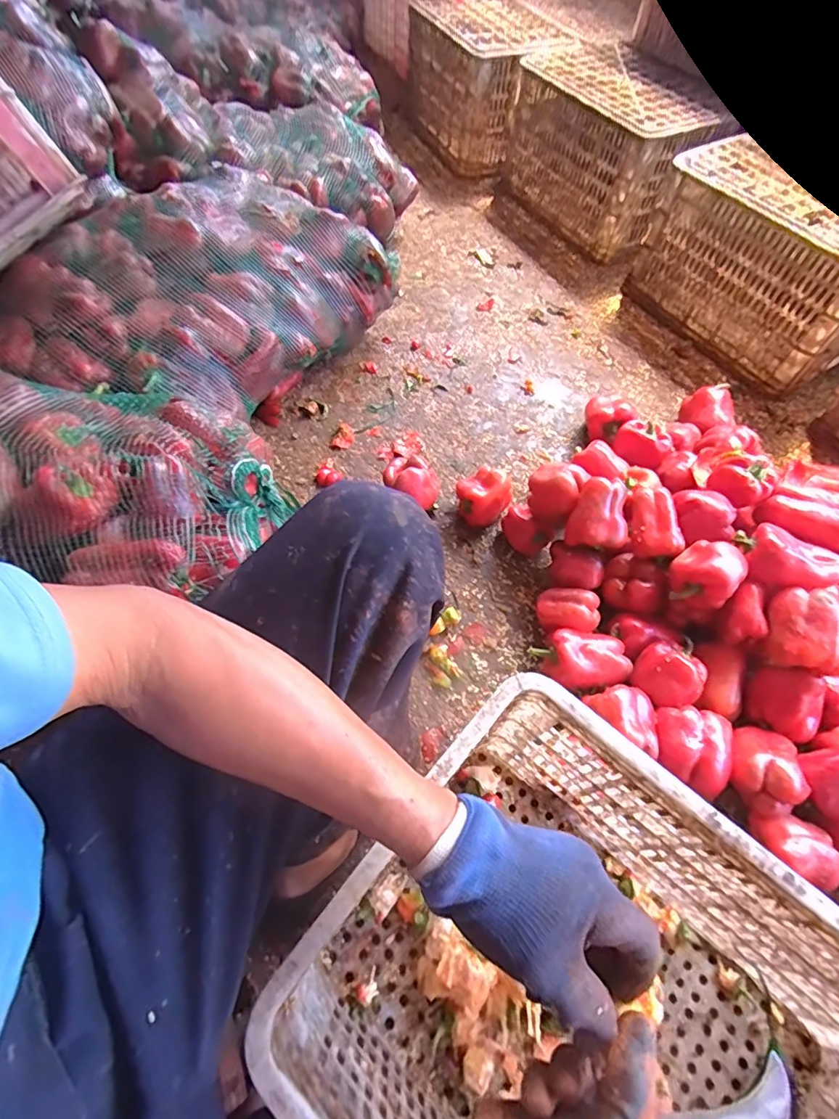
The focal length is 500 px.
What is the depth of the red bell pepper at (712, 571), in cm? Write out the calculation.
Edge pixels: (667, 574), (747, 574)
Physical size ≈ 11.3 cm
Size in pixels = 747 - 667 = 80 px
Depth = focal length · physical size / size in pixels = 500 · 11.3 / 80 = 70.6 cm
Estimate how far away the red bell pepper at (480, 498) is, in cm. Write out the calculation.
Edge pixels: (483, 466), (483, 529)
Physical size ≈ 11.1 cm
Size in pixels = 529 - 466 = 63 px
Depth = focal length · physical size / size in pixels = 500 · 11.1 / 63 = 88.1 cm
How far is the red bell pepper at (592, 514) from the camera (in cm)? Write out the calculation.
Edge pixels: (595, 476), (595, 550)
Physical size ≈ 11.1 cm
Size in pixels = 550 - 476 = 74 px
Depth = focal length · physical size / size in pixels = 500 · 11.1 / 74 = 75.0 cm
